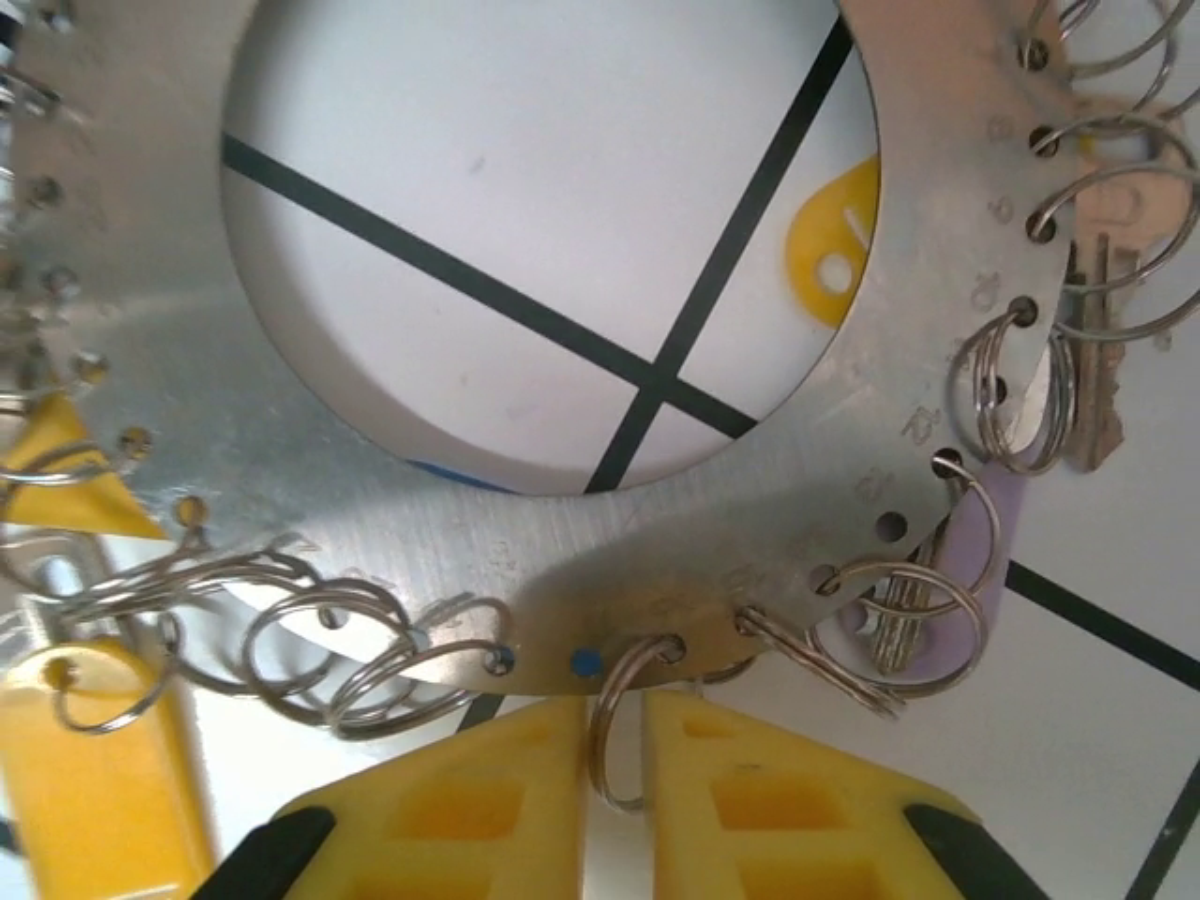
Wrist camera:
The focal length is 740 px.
**how wide would u say the yellow key tag at (831, 229) is**
1.2cm

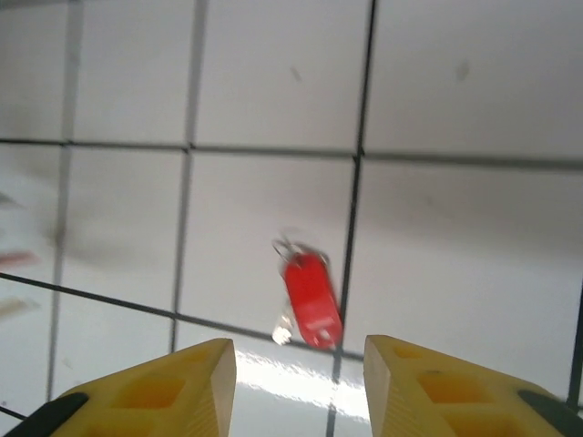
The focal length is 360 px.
**how wide would u say the red-headed key is
A: 1.0cm
B: 2.2cm**
B

